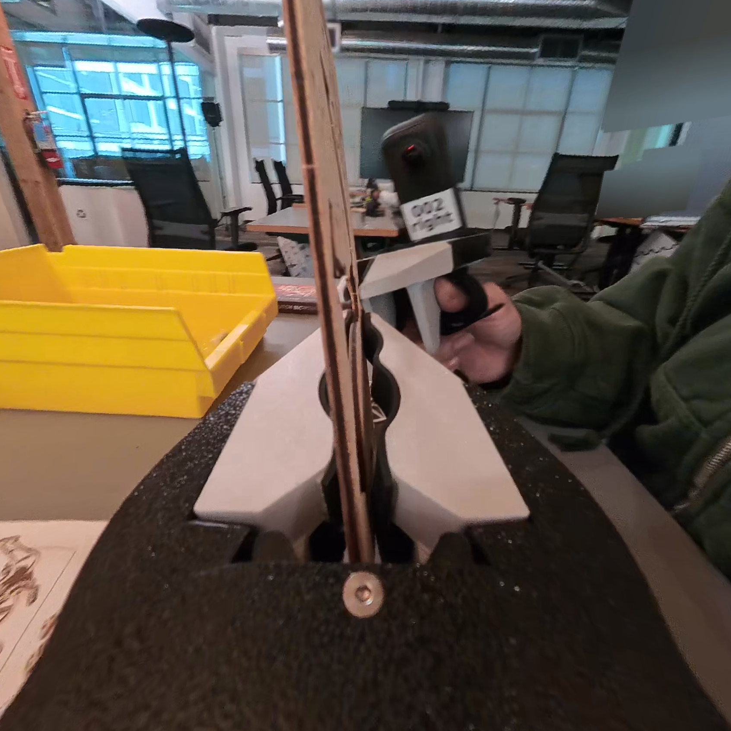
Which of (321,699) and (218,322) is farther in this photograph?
(218,322)

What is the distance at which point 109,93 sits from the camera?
4.472m

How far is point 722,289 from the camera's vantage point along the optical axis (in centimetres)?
21.7

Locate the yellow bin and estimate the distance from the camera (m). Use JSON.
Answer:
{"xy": [92, 322], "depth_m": 0.242}

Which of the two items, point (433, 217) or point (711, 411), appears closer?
point (711, 411)

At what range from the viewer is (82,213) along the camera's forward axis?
3.618 m

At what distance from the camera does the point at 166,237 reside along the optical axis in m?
2.071

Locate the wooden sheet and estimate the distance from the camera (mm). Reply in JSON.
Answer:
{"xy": [327, 187], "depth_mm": 68}

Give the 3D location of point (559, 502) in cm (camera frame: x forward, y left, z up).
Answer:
(6.8, -3.7, -2.6)

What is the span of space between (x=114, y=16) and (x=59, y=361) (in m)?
5.816

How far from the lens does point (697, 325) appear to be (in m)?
0.247

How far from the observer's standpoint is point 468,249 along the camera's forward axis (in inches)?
7.40

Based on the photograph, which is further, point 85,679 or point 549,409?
point 549,409

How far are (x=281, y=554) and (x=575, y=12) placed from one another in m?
6.340

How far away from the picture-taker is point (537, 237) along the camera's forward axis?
2.796 meters

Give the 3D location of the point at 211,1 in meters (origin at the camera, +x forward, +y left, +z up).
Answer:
(3.950, 1.844, 4.365)

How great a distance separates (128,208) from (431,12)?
4.252 meters

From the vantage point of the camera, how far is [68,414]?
0.956 feet

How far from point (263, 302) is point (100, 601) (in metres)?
0.395
